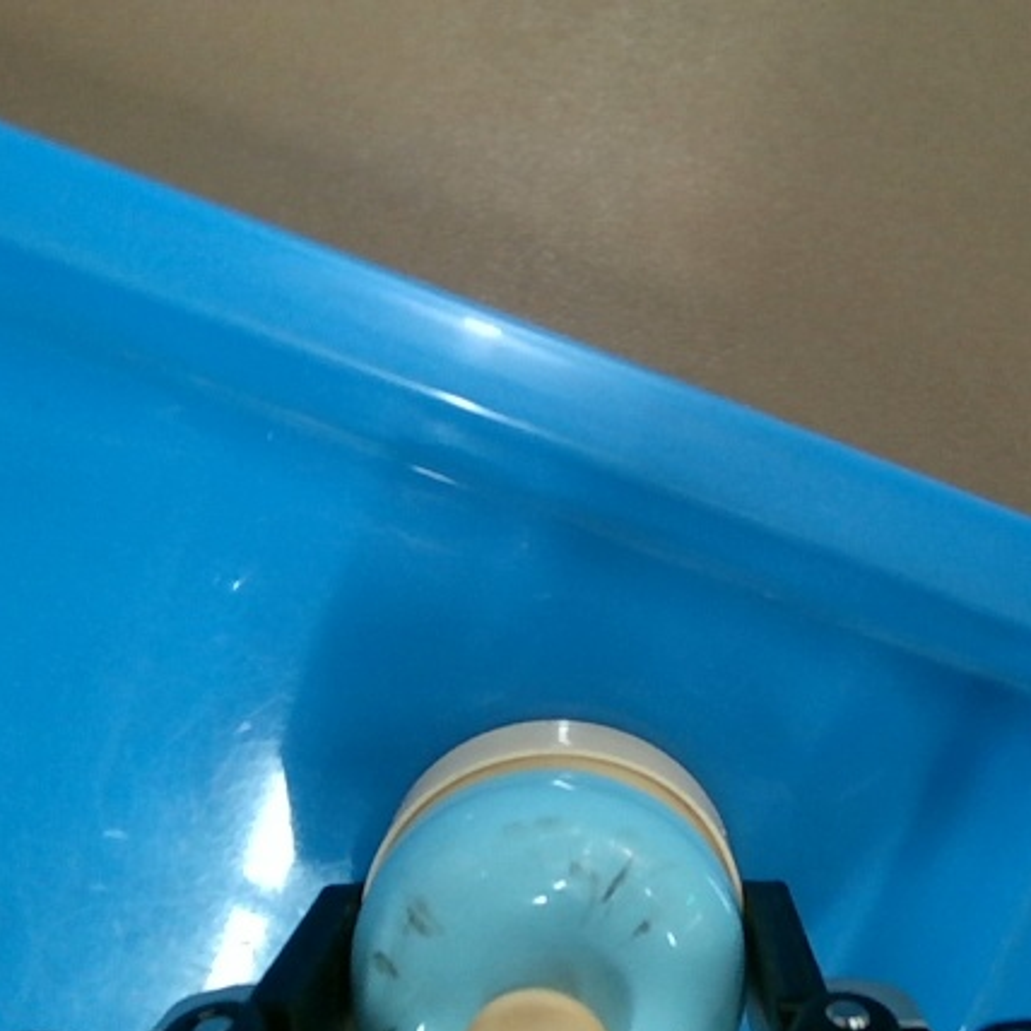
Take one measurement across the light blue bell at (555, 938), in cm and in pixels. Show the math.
Real size ~ 5.2 cm
Endpoints: (355, 938), (743, 938)
Size in the image = 743 - 355 = 388 px
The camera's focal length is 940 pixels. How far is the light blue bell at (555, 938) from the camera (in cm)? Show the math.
Distance from the camera = focal length * real size / size in the image = 940 * 5.2 / 388 = 12.6 cm
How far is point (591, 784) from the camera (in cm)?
12.7
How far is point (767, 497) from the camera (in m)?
0.12
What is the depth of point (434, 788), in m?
0.14
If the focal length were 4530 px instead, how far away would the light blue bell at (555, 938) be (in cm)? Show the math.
Distance from the camera = focal length * real size / size in the image = 4530 * 5.2 / 388 = 60.7 cm
